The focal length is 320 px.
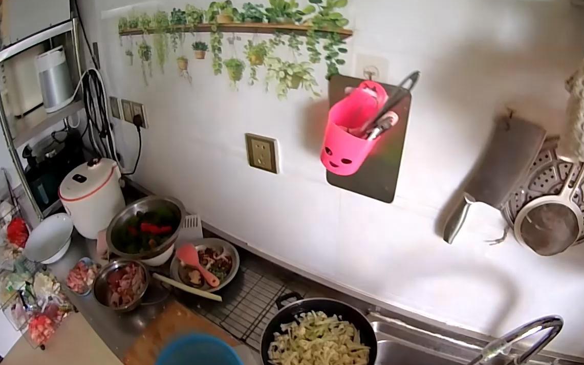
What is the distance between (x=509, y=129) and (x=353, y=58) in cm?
28.3

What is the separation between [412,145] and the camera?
0.518 m

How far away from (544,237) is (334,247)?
1.580 feet

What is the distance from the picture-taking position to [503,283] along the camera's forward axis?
1.782ft

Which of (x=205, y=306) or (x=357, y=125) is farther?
(x=205, y=306)

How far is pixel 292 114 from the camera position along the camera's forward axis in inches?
24.64

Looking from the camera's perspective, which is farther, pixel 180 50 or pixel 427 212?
pixel 180 50

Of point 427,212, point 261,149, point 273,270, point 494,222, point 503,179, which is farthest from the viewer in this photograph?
point 273,270

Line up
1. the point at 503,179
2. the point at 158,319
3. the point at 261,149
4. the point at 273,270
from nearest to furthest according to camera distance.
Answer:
the point at 503,179 → the point at 261,149 → the point at 158,319 → the point at 273,270

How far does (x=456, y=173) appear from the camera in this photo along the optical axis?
1.654 ft

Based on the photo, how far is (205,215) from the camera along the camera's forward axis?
1006mm

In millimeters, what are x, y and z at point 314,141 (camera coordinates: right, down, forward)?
(43, -82, 631)

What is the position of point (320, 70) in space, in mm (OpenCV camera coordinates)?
(45, -201, 544)

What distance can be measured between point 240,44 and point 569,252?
0.785 metres

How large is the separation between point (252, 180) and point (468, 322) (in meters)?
0.661

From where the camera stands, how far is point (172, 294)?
2.806ft

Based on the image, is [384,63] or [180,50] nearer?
[384,63]

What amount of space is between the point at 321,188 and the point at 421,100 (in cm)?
29.6

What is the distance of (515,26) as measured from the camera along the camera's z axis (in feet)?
1.059

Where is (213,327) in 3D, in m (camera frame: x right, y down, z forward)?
(-0.219, 0.370, 0.746)

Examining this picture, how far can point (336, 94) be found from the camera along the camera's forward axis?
21.50 inches

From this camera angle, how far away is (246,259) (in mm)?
946

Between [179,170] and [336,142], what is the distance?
0.627 m
